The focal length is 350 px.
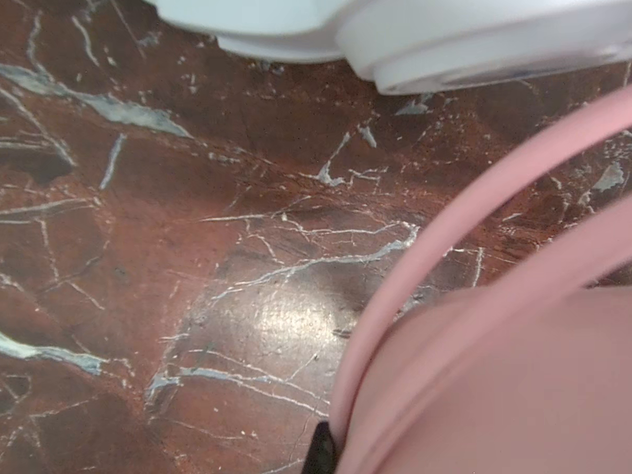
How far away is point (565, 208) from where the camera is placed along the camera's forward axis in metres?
0.149

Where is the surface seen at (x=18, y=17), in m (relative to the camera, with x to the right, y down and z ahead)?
(-0.098, -0.068, 0.125)

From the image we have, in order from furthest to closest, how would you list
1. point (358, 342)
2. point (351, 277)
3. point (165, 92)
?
point (351, 277) → point (165, 92) → point (358, 342)

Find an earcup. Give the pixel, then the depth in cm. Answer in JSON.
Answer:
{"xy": [493, 4], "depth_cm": 5.3}

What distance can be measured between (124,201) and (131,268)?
0.027 meters

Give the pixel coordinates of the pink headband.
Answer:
(548, 151)

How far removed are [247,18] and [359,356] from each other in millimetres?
71

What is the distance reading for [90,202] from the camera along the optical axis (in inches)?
5.64

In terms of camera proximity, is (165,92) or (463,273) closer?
(165,92)

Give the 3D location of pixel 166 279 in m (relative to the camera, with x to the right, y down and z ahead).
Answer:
(-0.062, 0.017, 0.154)

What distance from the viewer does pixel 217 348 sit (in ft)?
0.538

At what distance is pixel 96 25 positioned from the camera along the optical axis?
0.126 meters

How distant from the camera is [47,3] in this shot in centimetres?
12.4

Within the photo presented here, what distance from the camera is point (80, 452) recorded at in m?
0.178

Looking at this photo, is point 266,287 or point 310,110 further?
point 266,287

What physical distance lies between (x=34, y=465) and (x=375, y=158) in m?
0.210

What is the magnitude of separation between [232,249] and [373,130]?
0.240ft

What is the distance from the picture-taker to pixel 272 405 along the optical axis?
0.572 feet

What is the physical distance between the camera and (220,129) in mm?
136
